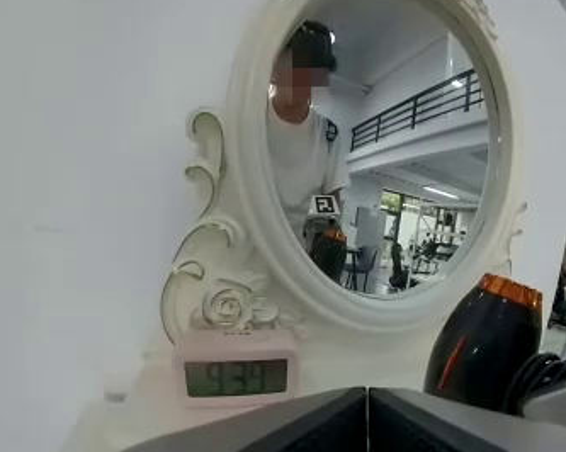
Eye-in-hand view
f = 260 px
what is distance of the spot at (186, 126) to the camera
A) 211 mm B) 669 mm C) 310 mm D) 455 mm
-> C) 310 mm
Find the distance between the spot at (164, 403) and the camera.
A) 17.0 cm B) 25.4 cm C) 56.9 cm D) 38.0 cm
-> B) 25.4 cm
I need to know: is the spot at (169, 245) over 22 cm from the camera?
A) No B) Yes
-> B) Yes
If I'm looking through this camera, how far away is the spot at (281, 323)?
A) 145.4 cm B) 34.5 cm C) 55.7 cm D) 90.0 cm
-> B) 34.5 cm
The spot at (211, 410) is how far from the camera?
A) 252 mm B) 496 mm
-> A) 252 mm
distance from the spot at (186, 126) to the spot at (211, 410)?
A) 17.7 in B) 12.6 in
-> B) 12.6 in
